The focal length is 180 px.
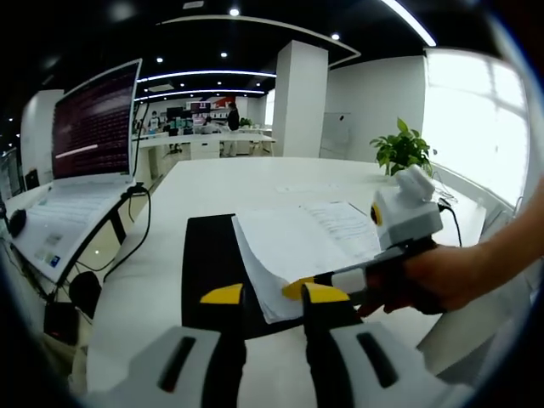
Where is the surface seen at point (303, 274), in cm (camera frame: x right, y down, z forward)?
(4.8, 11.7, 27.9)

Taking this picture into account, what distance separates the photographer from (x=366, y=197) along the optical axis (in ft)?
2.088

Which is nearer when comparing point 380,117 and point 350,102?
point 380,117

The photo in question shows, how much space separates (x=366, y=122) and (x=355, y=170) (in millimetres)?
2280

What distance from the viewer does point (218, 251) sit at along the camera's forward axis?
1.060 ft

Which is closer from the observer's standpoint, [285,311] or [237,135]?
[285,311]

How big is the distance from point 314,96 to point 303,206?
9.498 ft

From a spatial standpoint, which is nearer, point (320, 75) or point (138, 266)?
point (138, 266)

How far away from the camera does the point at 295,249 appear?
1.108ft

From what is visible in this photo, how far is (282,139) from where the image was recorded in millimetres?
2864

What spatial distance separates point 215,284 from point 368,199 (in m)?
0.601

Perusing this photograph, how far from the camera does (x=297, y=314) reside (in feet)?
0.689

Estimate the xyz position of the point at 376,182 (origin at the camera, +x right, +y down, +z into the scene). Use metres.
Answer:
(0.566, -0.119, 0.863)

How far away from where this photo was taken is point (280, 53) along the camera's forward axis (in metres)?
2.518

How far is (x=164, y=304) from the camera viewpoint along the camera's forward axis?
19.7 cm

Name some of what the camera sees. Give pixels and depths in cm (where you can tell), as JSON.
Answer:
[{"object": "potted plant", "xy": [399, 153], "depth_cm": 75.6}, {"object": "folder", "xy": [208, 254], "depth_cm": 31.1}, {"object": "page", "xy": [289, 242], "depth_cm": 35.7}, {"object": "laptop", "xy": [84, 144]}]

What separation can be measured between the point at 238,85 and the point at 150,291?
7409mm

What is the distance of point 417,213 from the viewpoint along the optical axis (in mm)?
121
